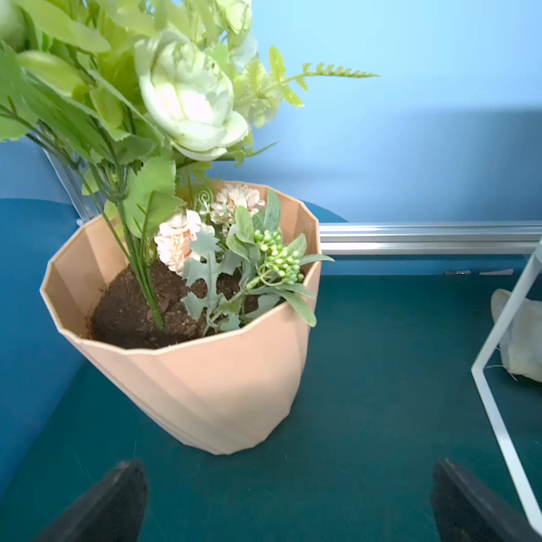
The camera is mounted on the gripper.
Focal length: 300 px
**Question:** How much lateral travel brings the tool tip in line with the peach pot located at column 206, row 376?
[A] left 5cm
[B] right 5cm
**Answer:** A

**Question:** What is the projected distance from the fingertips to the peach pot located at column 206, row 376 along the approach direction?
[A] 4cm
[B] 11cm
[C] 7cm
**Answer:** C

